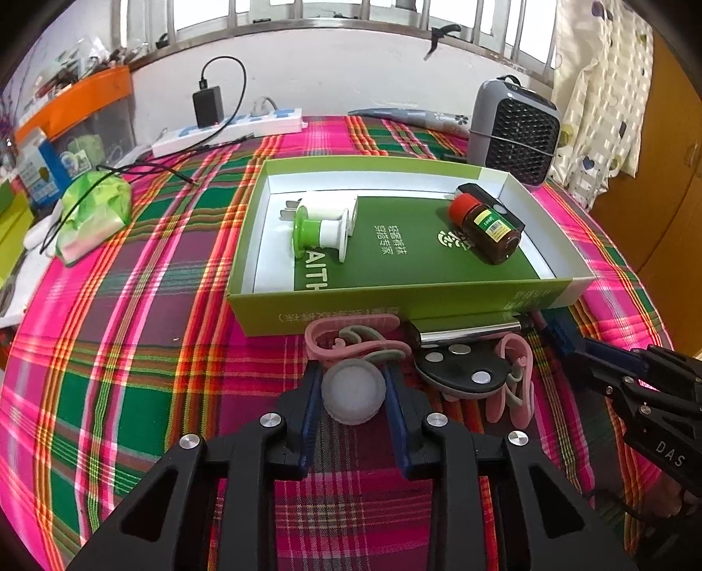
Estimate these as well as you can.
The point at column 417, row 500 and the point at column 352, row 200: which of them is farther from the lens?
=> point at column 352, row 200
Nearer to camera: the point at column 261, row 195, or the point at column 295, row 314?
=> point at column 295, row 314
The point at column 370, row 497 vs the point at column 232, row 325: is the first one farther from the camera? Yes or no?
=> No.
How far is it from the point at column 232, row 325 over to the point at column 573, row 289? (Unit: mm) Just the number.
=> 223
